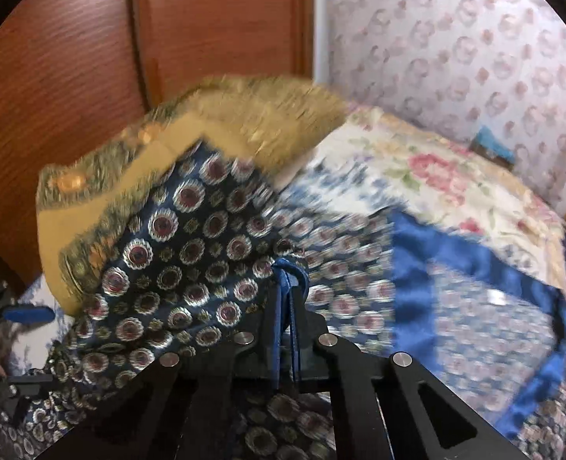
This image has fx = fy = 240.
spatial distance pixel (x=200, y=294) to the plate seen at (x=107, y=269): Plate not found.
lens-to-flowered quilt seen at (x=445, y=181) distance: 722 millimetres.
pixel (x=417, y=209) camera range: 615 millimetres.
